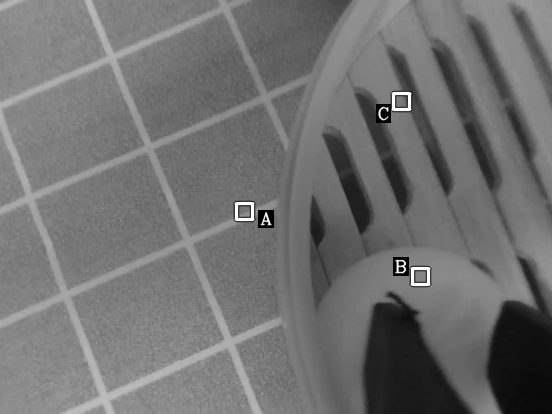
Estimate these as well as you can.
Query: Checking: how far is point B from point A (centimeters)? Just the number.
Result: 7.9
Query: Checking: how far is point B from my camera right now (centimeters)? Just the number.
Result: 13.3
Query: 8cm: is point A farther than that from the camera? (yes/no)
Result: Yes
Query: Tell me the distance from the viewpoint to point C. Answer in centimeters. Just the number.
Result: 16.9
